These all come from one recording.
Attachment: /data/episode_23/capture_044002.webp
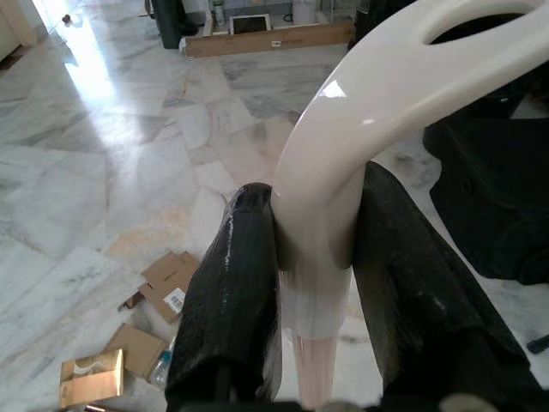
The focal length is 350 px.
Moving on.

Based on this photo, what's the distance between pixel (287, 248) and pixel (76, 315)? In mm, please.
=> Roughly 949 mm
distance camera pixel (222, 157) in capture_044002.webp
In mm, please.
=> Roughly 1260 mm
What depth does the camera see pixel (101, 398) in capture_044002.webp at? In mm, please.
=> Roughly 685 mm
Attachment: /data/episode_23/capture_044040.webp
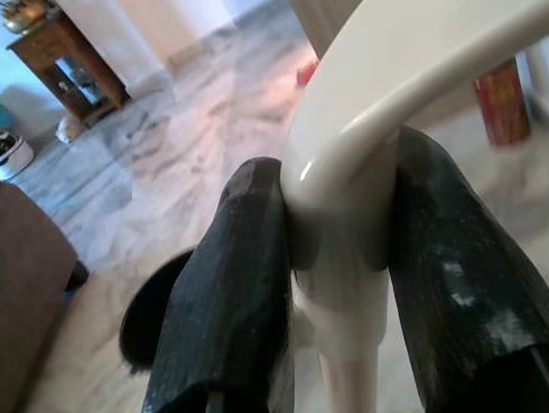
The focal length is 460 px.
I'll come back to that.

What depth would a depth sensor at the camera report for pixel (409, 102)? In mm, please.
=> Roughly 58 mm
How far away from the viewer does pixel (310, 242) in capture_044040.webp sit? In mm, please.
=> Roughly 82 mm
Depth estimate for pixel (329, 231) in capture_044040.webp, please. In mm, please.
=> Roughly 78 mm
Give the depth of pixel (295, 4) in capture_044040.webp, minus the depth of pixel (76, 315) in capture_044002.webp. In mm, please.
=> 193 mm
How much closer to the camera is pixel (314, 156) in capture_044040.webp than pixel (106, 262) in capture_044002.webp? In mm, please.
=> 883 mm
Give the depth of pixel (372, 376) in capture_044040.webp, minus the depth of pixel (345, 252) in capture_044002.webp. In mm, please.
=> 53 mm
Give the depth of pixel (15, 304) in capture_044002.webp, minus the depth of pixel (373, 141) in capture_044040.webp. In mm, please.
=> 815 mm
